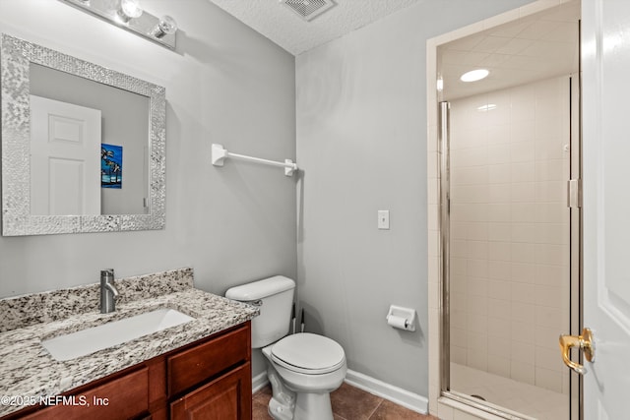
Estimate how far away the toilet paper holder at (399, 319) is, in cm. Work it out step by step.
Opposite edges: (386, 316), (416, 322)
Physical size ≈ 18.2 cm
Size in pixels = √((416 - 386)² + (322 - 316)²) = 31 px
Focal length ≈ 300 px
Distance = focal length · physical size / size in pixels = 300 · 18.2 / 31 = 176.1 cm
